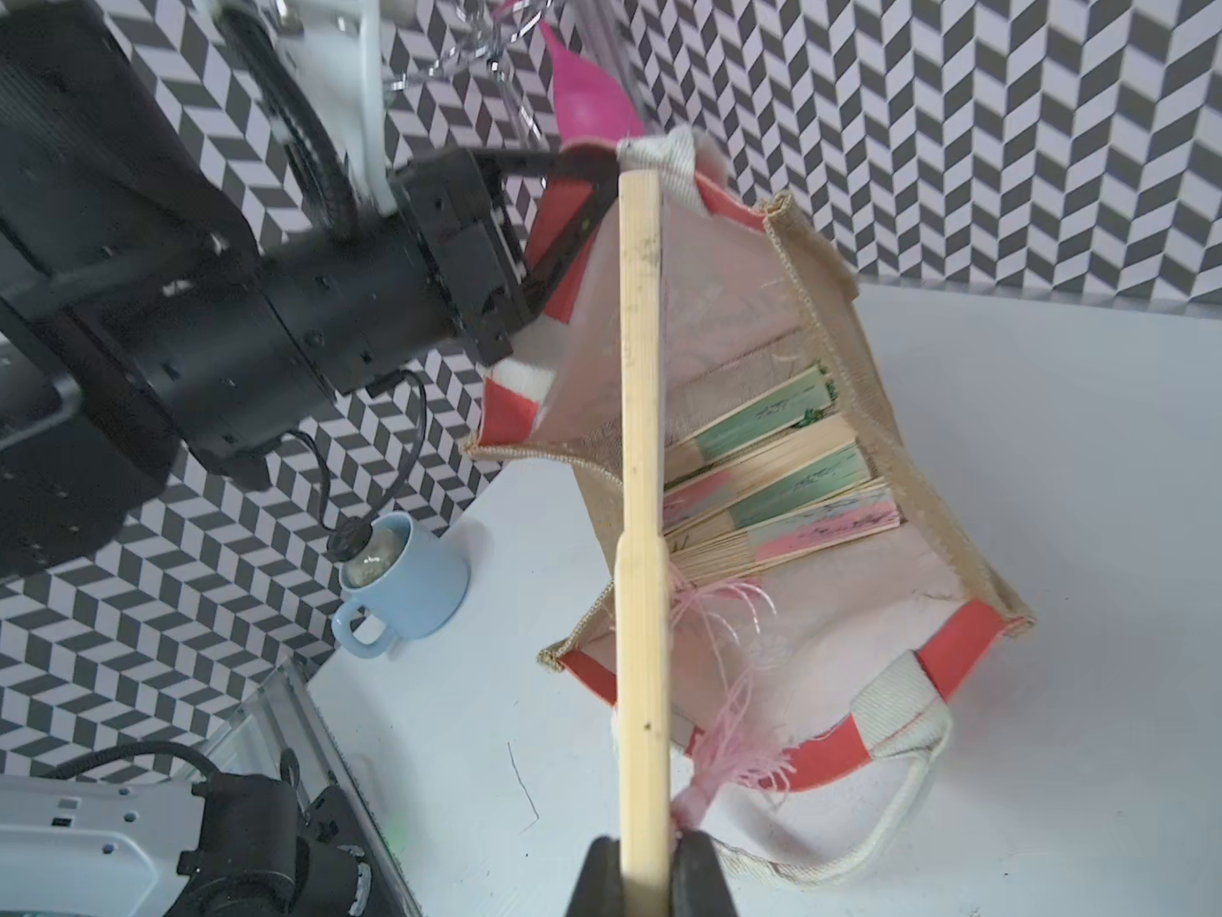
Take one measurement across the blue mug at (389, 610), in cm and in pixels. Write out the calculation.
True size ≈ 13.9 cm
Edges: (364, 657), (432, 534)
Size in pixels = sqrt((432 - 364)^2 + (657 - 534)^2) = 141 px
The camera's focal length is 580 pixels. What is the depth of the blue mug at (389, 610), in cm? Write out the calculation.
Depth = focal length * true size / size in pixels = 580 * 13.9 / 141 = 57.2 cm
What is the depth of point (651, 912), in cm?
7.6
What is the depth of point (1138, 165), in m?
0.403
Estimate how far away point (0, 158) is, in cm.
15.4
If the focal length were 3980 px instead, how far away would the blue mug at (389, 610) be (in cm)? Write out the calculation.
Depth = focal length * true size / size in pixels = 3980 * 13.9 / 141 = 392.4 cm
